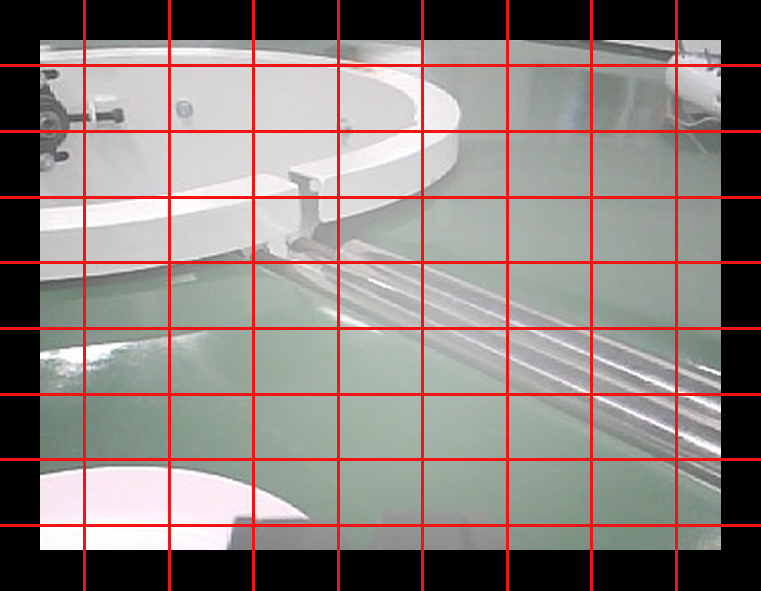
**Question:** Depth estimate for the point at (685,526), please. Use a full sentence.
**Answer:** The z-distance from the camera to the point at (685,526) is 0.394m.

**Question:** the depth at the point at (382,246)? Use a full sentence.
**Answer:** In camera coordinates, the point at (382,246) has a depth of 0.677m.

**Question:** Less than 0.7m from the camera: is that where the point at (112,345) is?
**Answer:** Yes.

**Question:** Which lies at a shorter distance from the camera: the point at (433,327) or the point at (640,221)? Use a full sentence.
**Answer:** When the point at (433,327) and the point at (640,221) are compared by distance to the camera, the closer is the point at (433,327).

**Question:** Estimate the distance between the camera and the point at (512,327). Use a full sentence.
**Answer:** The point at (512,327) sits 0.559m from the camera.

